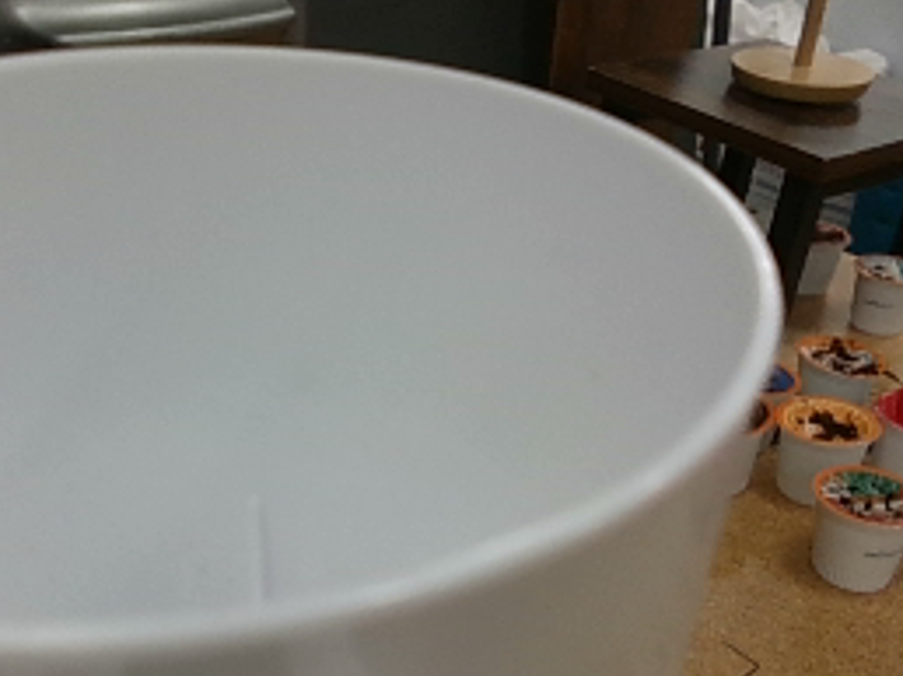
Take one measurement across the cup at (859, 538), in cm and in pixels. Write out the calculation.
Actual size ~ 5.8 cm
Endpoints: (859, 467), (859, 590)
Apparent size = 590 - 467 = 123 px
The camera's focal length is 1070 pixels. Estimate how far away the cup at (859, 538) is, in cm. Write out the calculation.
Depth = focal length * actual size / apparent size = 1070 * 5.8 / 123 = 50.5 cm
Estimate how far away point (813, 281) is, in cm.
74.9
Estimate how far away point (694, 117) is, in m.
0.65
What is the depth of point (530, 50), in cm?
77.5
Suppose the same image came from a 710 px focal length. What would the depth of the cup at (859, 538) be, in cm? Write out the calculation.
Depth = focal length * actual size / apparent size = 710 * 5.8 / 123 = 33.5 cm
